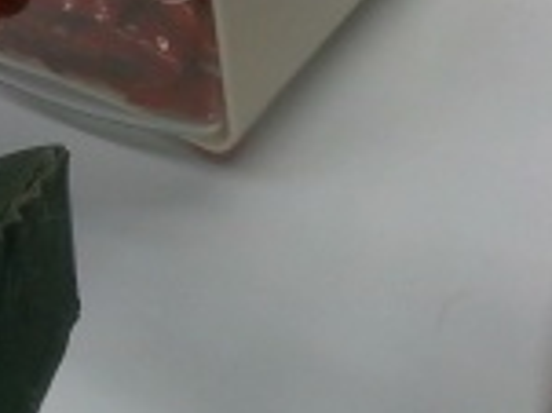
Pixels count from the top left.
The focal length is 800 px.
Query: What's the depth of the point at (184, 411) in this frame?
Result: about 17.4 cm
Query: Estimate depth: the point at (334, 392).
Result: about 17.5 cm
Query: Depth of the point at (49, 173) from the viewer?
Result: about 8.8 cm
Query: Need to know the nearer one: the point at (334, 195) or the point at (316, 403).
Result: the point at (316, 403)
